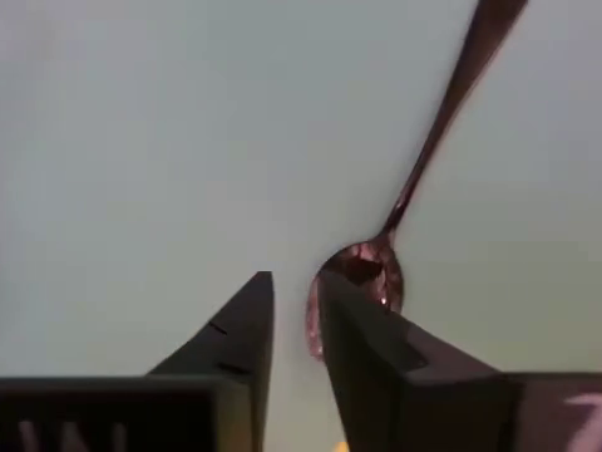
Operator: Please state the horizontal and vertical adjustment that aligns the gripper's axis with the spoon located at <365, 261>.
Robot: Right: 1.4 inches, then down: 0.9 inches.
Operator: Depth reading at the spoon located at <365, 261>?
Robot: 7.2 inches.
